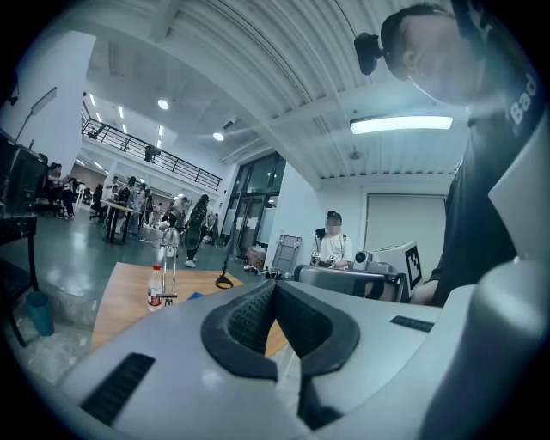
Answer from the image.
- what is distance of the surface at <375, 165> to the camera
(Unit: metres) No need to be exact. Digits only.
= 2.0
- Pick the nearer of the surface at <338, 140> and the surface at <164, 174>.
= surface at <338, 140>
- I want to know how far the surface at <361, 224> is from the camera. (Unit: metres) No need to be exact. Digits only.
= 2.4
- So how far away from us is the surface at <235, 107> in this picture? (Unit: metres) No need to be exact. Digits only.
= 1.3
